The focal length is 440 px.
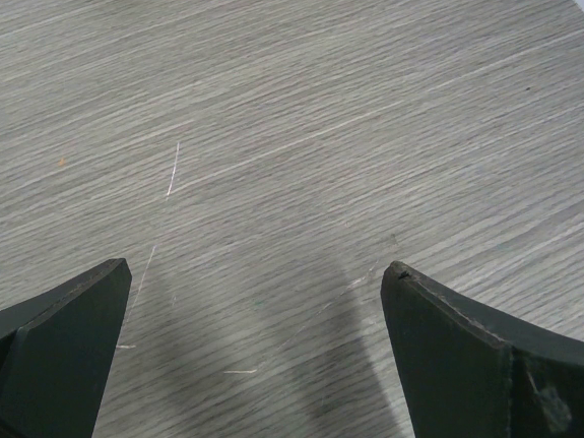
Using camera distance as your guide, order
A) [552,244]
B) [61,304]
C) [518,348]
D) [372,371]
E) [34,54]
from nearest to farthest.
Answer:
[518,348] < [61,304] < [372,371] < [552,244] < [34,54]

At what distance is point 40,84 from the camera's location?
215 millimetres

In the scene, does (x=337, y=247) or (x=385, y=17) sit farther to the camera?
(x=385, y=17)

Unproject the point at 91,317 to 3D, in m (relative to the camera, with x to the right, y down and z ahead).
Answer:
(-0.055, 0.027, 0.116)

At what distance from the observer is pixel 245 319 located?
0.583ft

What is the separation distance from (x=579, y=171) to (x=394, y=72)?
97 mm

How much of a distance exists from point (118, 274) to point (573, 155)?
0.208 meters

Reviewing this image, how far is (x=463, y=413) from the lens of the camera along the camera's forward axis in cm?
9.3

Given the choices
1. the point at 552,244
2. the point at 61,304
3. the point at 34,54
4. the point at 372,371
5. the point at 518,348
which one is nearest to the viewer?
the point at 518,348

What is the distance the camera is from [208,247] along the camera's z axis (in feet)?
0.617

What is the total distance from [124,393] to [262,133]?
0.420 feet

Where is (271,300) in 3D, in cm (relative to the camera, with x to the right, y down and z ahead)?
(-0.9, 3.3, 18.1)

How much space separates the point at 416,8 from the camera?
24.5cm

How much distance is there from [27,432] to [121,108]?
164 millimetres

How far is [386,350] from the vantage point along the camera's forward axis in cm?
17.6

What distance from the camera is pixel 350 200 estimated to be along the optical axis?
200 millimetres

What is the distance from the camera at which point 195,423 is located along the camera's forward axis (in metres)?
0.162

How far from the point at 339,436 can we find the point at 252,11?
0.212 metres

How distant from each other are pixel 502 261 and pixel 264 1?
7.11 inches

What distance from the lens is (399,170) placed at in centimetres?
20.7

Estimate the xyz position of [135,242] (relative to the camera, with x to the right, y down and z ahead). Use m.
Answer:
(-0.068, 0.010, 0.187)

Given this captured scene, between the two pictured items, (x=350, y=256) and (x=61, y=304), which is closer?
(x=61, y=304)

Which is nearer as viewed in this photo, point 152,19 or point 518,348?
point 518,348
